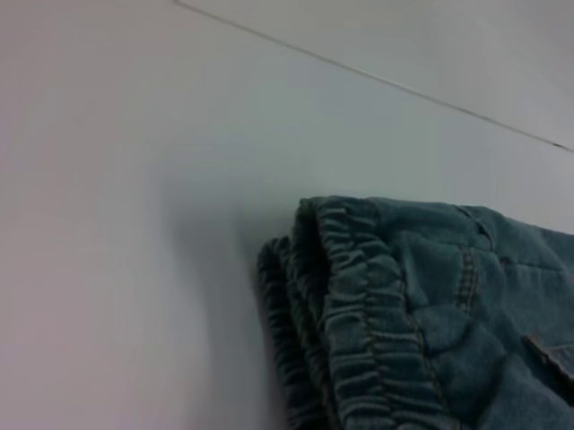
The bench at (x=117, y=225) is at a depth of 0.227 m.
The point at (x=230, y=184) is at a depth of 0.274 m.
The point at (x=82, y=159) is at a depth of 0.236 m.
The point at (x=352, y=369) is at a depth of 0.197 m.
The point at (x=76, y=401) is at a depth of 0.180 m.
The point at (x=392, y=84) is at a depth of 0.430 m.
